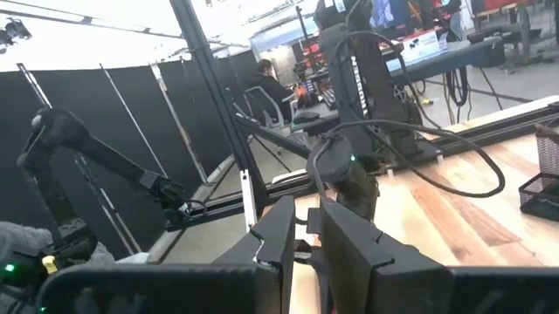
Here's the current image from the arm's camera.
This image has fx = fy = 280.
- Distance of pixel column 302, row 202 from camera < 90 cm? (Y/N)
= Y.
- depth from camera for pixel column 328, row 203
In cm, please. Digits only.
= 9.8
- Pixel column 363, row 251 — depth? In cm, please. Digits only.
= 6.5
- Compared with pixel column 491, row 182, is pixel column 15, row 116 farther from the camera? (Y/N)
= Y.
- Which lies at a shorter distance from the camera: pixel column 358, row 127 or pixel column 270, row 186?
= pixel column 358, row 127
